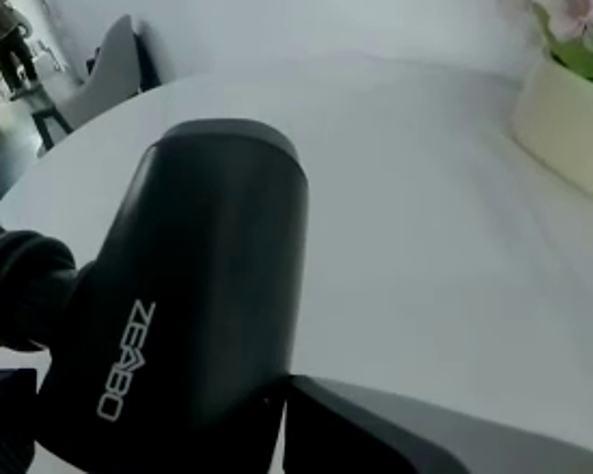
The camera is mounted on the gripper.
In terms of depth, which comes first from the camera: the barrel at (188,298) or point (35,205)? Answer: barrel at (188,298)
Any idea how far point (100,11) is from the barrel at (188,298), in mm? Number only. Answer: 1738
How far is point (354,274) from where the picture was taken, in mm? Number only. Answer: 220
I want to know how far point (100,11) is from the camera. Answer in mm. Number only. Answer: 1134
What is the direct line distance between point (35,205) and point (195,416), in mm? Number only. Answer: 330
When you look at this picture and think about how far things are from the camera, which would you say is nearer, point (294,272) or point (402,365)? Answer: point (294,272)
